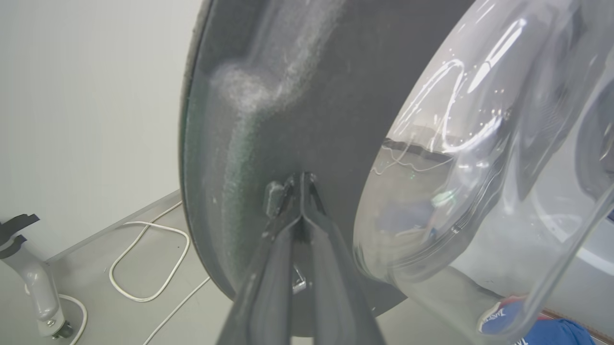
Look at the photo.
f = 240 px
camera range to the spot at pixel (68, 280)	625 millimeters
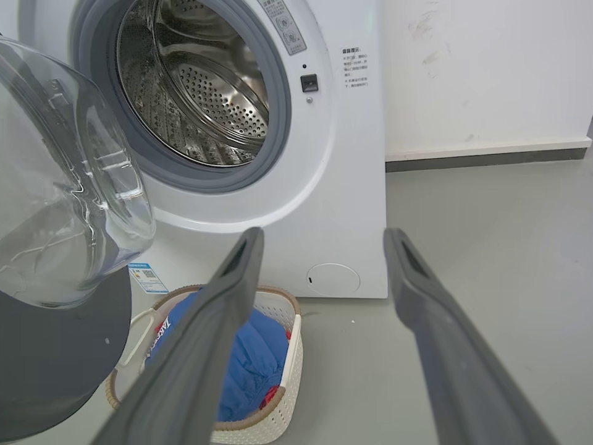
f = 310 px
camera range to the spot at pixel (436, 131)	983 millimeters
